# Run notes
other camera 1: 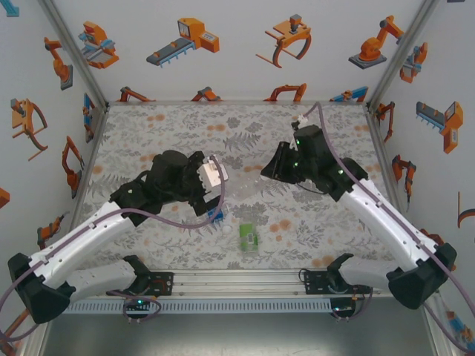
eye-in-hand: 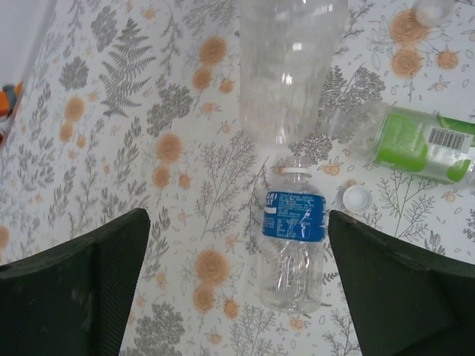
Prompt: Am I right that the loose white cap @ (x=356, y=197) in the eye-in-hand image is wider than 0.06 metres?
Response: Nope

